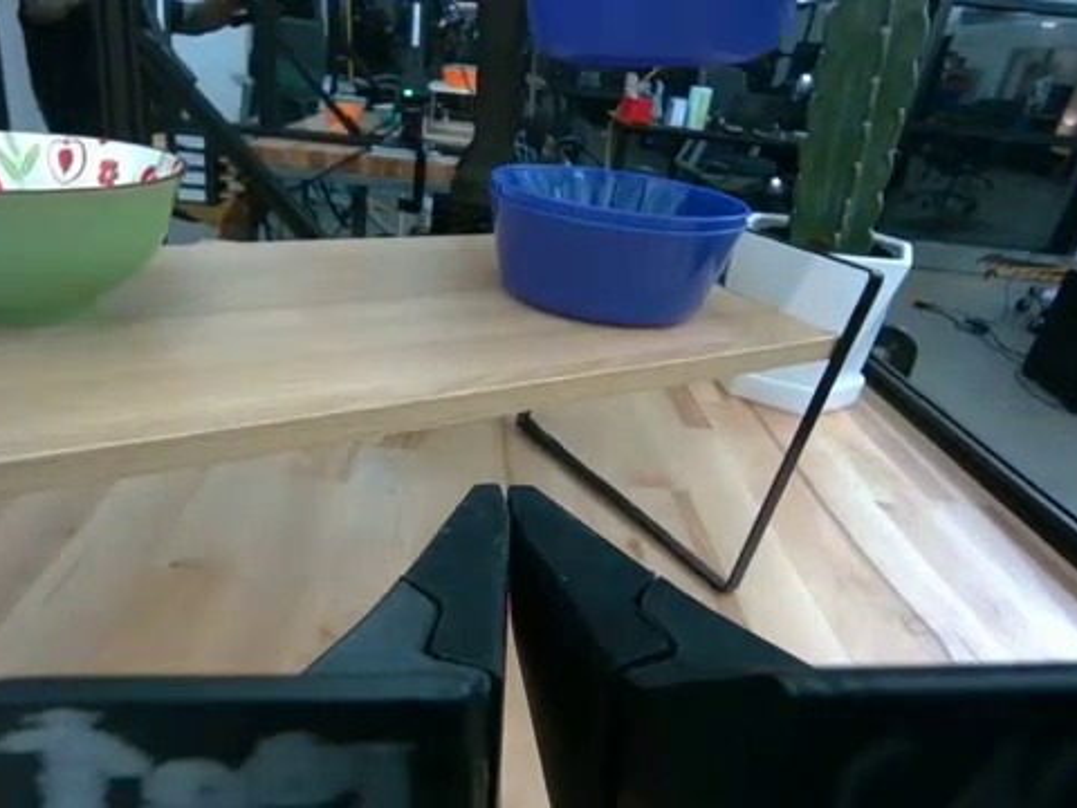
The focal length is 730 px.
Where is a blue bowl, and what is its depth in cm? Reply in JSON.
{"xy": [606, 272], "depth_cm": 30.8}
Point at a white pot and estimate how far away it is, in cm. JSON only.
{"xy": [781, 277], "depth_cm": 57.0}
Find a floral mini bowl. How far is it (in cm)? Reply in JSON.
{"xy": [3, 223], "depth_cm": 21.4}
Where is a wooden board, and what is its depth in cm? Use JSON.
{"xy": [279, 346], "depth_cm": 26.3}
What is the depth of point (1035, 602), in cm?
40.7
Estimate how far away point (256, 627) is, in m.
0.333
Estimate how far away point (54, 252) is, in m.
0.226
